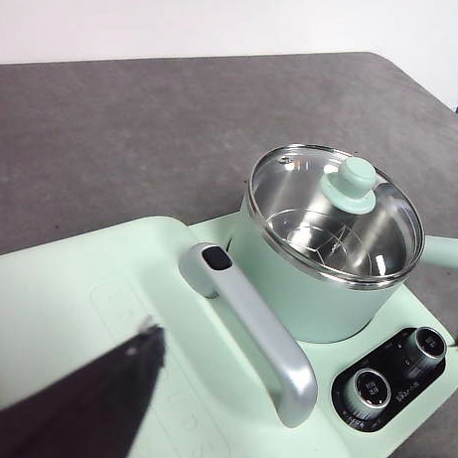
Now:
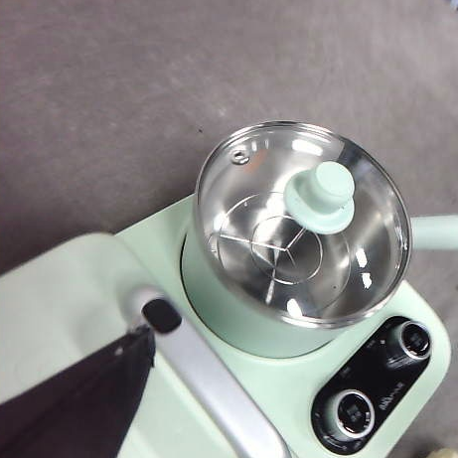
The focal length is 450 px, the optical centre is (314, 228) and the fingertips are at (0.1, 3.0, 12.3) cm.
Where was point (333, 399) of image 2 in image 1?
[352, 377]
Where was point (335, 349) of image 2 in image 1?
[356, 342]
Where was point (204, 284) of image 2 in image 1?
[249, 254]
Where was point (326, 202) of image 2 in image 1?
[353, 185]
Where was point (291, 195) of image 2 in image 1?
[325, 184]
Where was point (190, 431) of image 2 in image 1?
[227, 362]
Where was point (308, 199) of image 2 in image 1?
[339, 184]
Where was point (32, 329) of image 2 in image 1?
[108, 267]
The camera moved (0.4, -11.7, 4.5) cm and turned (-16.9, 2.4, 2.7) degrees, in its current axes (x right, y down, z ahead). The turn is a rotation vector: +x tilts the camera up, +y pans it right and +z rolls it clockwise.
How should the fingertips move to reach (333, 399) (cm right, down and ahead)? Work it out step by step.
Same point in image 1: (352, 377)
Lens distortion: small
Without the rotation = (352, 377) rotated by (16.9, -2.4, -2.7) degrees = (335, 238)
Shift in y = 238 - 399 = -161 px
Pixels from centre = 238 - 228 = 10 px
Depth = (focal length * move down - pixels from centre * move ahead) / shift = (450 * (-11.7) - 10 * 4.5) / (-161) = (-5265 - 45) / (-161) = -5310 / (-161) = 33.0 cm
Right of the camera = (x - centre x) * depth / focal length = (333 - 314) * 33.0 / 450 = 1.4 cm
Down from the camera = (y - centre y) * depth / focal length = (399 - 228) * 33.0 / 450 = 12.5 cm
Offset = (right, down, depth) - fingertips = (1.4, 12.5, 33.0) - (0.1, 3.0, 12.3) = (1.3, 9.5, 20.7) cm
Would the fingertips close on that exact spot? no
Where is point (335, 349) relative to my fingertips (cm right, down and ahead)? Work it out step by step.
Same point in image 1: (356, 342)
Lens distortion: small
Without the rotation = (356, 342) rotated by (16.9, -2.4, -2.7) degrees = (338, 205)
Shift in y = 205 - 349 = -144 px
Pixels from centre = 205 - 228 = -23 px
Depth = (focal length * move down - pixels from centre * move ahead) / shift = (450 * (-11.7) - (-23) * 4.5) / (-144) = (-5265 - (-103.5)) / (-144) = -5161.5 / (-144) = 35.8 cm
Right of the camera = (x - centre x) * depth / focal length = (335 - 314) * 35.8 / 450 = 1.7 cm
Down from the camera = (y - centre y) * depth / focal length = (349 - 228) * 35.8 / 450 = 9.6 cm
Offset = (right, down, depth) - fingertips = (1.7, 9.6, 35.8) - (0.1, 3.0, 12.3) = (1.6, 6.6, 23.5) cm
Would the fingertips close on that exact spot? no
